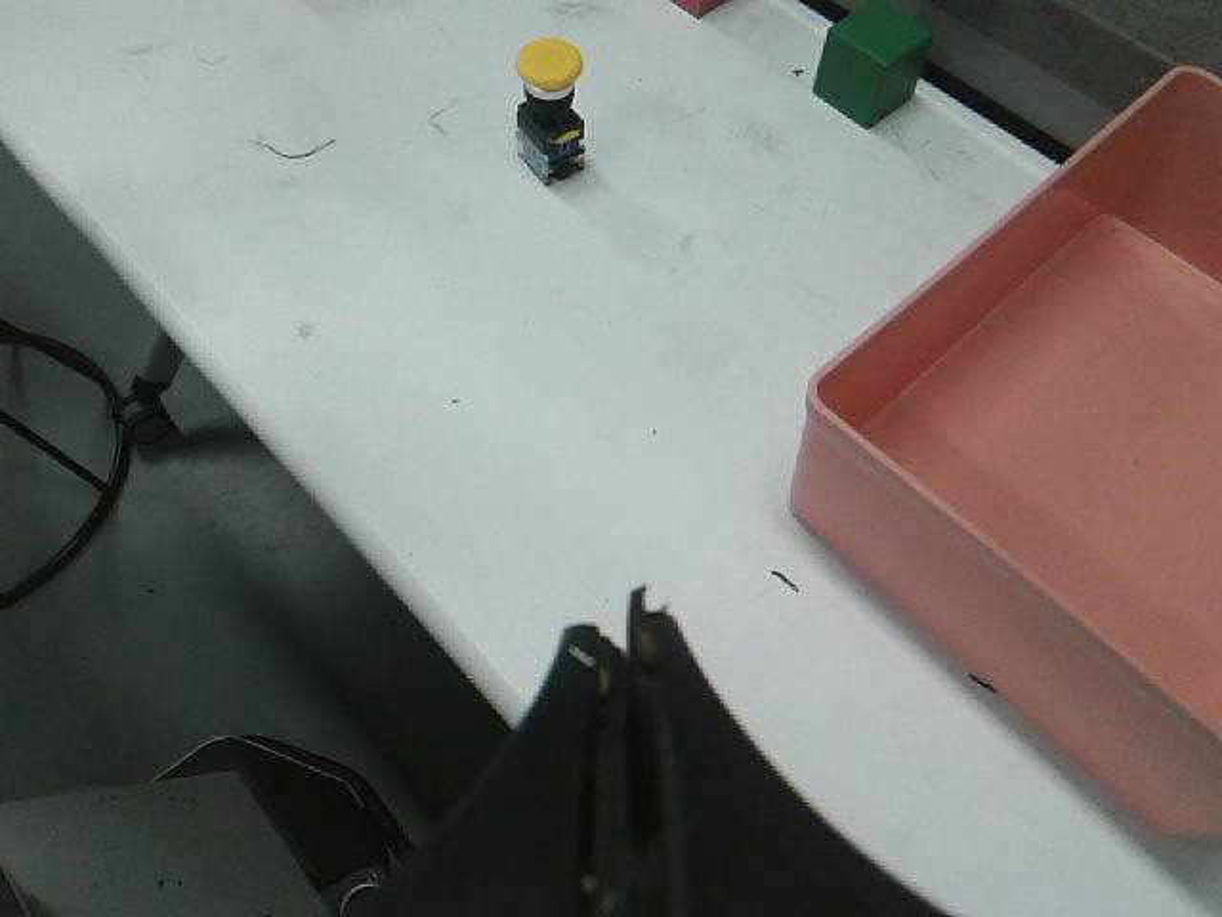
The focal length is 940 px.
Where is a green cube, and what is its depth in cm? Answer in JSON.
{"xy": [875, 48], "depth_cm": 57.7}
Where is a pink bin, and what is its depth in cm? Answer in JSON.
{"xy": [1012, 457], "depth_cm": 48.4}
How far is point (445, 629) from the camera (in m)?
0.44
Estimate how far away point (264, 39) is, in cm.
63.6
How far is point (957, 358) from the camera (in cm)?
51.5
